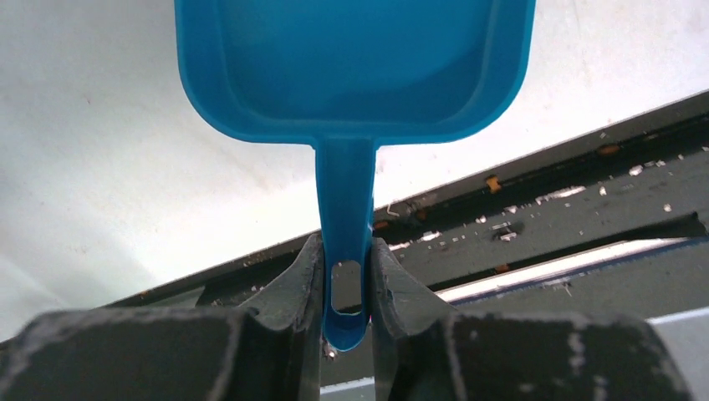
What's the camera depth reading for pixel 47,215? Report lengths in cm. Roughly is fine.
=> 22 centimetres.
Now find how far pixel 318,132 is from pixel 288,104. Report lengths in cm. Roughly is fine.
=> 2 centimetres.
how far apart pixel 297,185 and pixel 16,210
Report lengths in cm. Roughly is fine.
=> 18 centimetres.
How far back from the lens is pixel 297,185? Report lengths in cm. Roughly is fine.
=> 20 centimetres.
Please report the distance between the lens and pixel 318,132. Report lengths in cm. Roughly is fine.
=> 12 centimetres.
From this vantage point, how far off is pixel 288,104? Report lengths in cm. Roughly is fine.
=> 14 centimetres.
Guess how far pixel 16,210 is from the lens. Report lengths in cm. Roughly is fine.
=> 22 centimetres.
